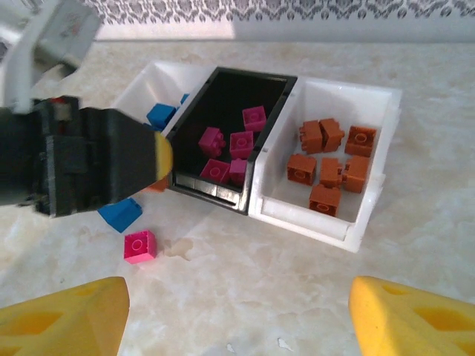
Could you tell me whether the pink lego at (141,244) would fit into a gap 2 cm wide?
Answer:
No
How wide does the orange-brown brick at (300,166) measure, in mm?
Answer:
Best guess: 35 mm.
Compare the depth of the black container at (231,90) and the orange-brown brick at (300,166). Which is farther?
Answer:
The farther one is the black container.
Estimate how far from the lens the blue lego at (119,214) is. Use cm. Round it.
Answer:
37 cm or so.
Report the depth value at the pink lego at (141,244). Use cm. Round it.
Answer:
Somewhere near 35 cm.
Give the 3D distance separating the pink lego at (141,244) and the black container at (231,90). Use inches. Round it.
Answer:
Around 10 in, point to point.
